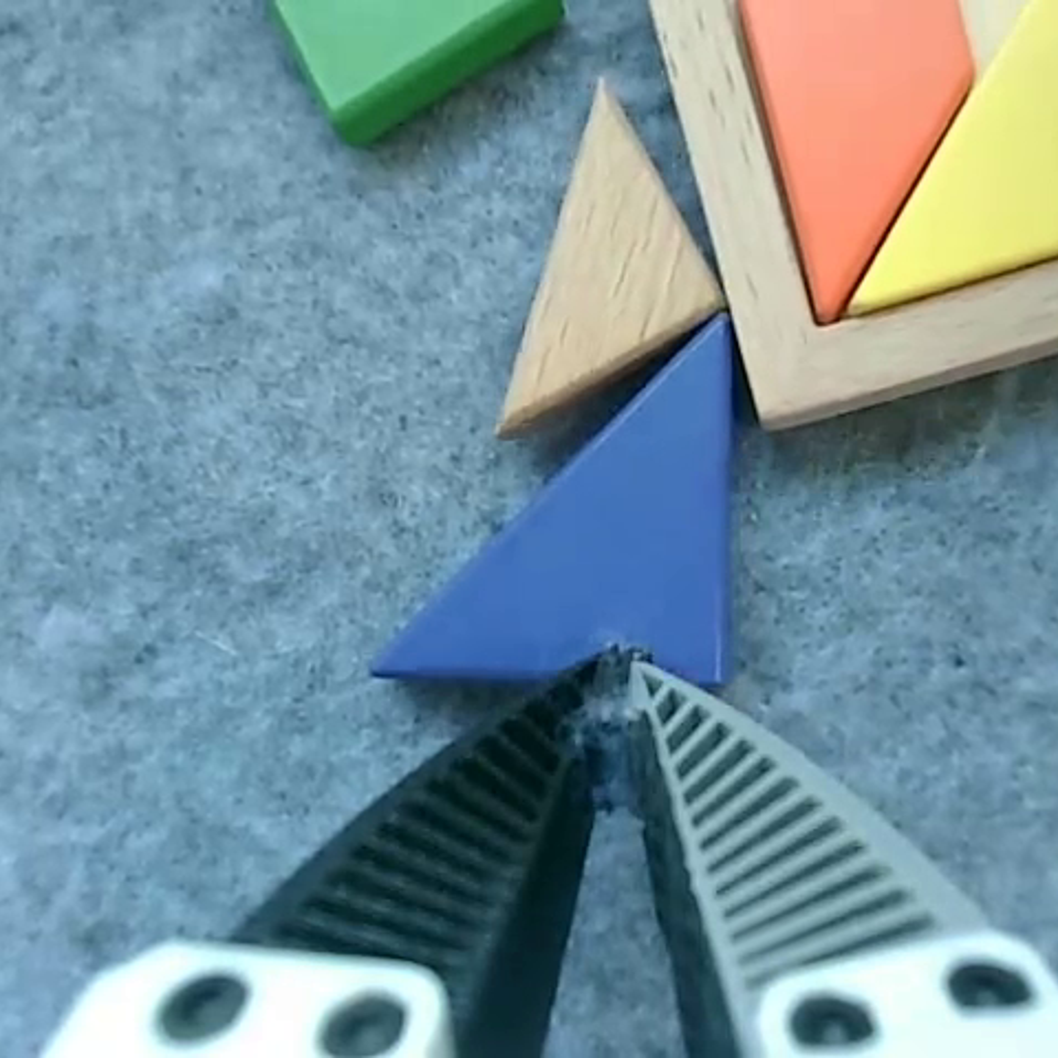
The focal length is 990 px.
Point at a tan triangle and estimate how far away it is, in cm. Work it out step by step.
Position in the image: (616, 265)
Opposite edges: (548, 256), (721, 308)
Size in pixels = sqrt((721 - 548)**2 + (308 - 256)**2) = 181 px
Real size ~ 2.3 cm
Depth = focal length * real size / size in pixels = 990 * 2.3 / 181 = 12.6 cm
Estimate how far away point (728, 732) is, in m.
0.106
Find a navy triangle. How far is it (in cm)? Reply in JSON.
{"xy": [596, 541], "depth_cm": 12.2}
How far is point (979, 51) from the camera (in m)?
0.119
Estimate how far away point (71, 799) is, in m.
0.141
